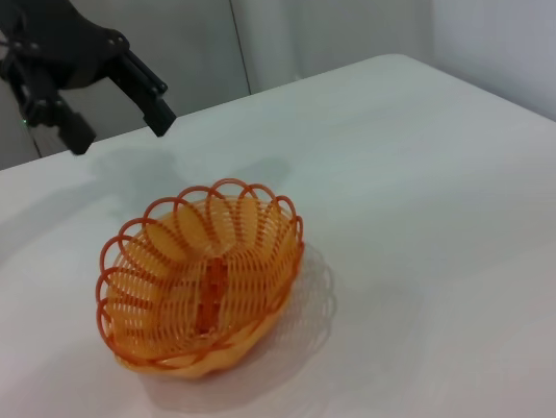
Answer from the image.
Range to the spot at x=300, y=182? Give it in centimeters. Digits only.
58.8
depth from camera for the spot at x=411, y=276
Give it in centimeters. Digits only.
45.3
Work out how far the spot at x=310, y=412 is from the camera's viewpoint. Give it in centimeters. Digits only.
36.6
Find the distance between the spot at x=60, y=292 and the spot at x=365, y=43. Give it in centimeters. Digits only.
76.5
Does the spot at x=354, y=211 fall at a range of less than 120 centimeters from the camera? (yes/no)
yes
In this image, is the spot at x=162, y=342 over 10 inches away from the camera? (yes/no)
yes
